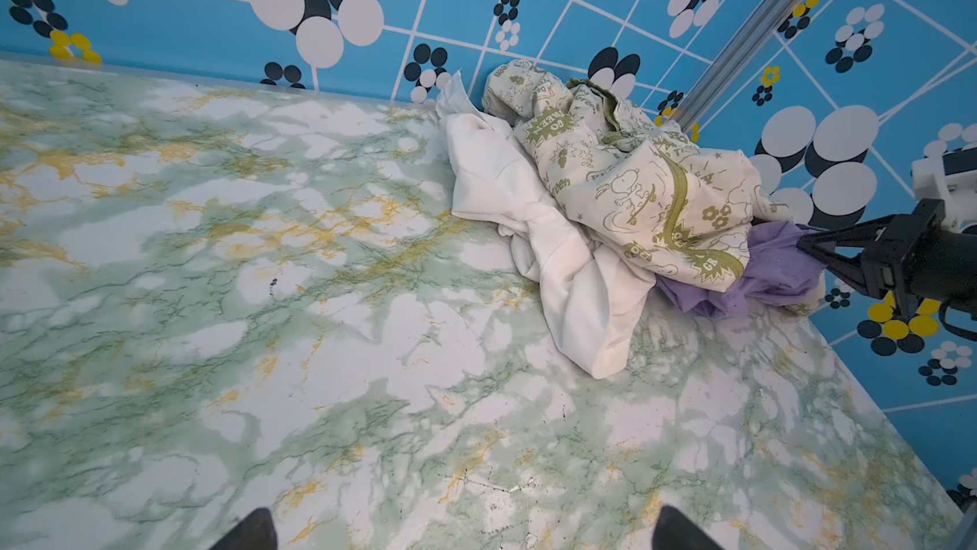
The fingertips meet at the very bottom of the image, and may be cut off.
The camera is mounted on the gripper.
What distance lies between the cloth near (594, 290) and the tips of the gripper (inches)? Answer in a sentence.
From the end effector fingertips to the cloth near (594, 290) it is 13.7 inches.

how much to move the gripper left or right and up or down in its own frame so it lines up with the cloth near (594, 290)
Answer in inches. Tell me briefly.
Shift 5.6 inches to the right and 3.2 inches down.

